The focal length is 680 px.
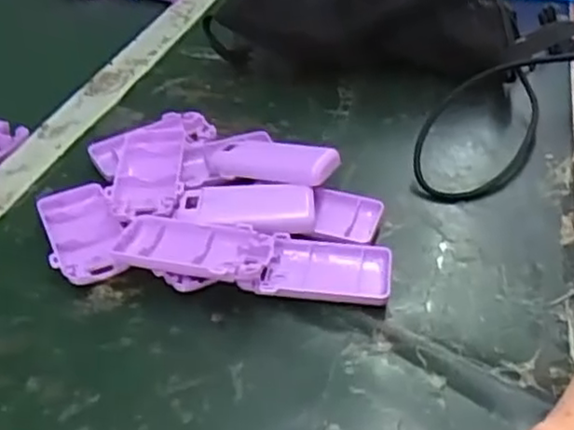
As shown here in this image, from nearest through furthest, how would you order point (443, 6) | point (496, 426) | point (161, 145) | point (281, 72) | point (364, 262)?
1. point (496, 426)
2. point (364, 262)
3. point (161, 145)
4. point (443, 6)
5. point (281, 72)

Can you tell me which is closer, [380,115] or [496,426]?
[496,426]

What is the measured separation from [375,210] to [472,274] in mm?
80

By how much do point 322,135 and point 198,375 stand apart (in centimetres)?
25.8

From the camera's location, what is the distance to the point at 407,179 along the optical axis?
20.47 inches

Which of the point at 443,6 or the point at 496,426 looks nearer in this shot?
the point at 496,426

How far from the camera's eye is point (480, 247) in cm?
45.1

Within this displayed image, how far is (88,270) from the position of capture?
43.7 cm

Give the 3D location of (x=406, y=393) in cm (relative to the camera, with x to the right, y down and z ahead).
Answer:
(6.4, 9.5, 36.4)

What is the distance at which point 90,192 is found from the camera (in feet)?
1.643

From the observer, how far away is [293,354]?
0.388 meters

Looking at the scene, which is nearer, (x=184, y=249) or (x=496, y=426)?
(x=496, y=426)

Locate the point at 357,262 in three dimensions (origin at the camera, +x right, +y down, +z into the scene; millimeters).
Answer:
(45, 30, 431)

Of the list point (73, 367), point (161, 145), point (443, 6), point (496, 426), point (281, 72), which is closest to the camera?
point (496, 426)

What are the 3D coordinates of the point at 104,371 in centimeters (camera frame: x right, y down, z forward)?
(-10.1, 8.7, 38.7)

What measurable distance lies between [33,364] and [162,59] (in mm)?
395

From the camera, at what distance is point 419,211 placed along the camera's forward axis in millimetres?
484

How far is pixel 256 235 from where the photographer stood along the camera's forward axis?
1.400 ft

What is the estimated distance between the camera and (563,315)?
0.402m

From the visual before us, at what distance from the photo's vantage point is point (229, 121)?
2.012 feet

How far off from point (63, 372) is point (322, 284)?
0.159 meters

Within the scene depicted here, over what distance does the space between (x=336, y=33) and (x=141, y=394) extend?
0.370 metres

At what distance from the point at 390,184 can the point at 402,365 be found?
17.3 centimetres
